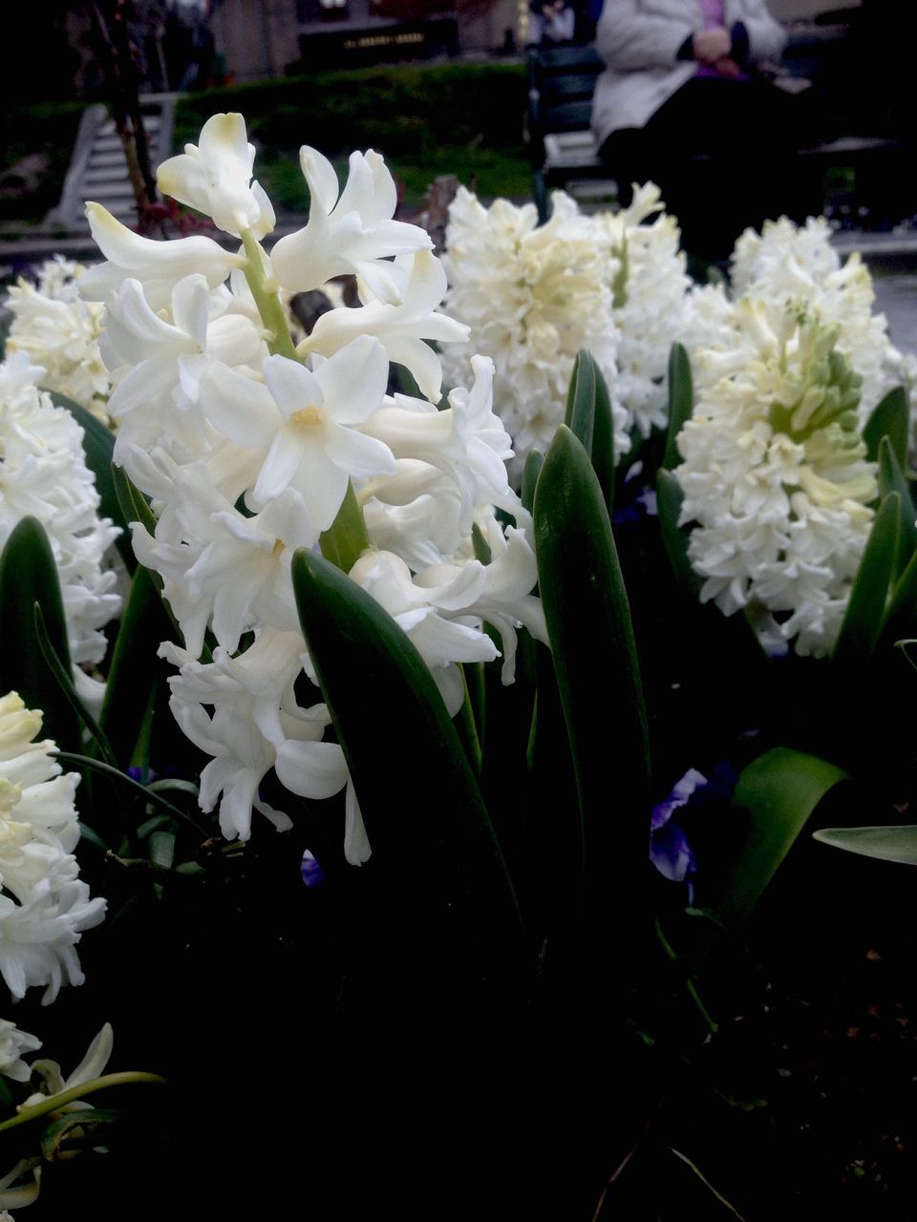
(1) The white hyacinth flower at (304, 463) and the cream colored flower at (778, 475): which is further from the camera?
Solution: cream colored flower
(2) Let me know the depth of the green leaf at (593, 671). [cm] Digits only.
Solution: 42.8
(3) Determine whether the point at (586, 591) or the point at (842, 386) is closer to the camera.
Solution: point at (586, 591)
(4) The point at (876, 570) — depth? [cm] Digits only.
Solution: 50.1
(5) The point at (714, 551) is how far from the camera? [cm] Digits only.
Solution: 52.9
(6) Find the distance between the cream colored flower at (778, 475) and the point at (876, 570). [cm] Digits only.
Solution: 4.7
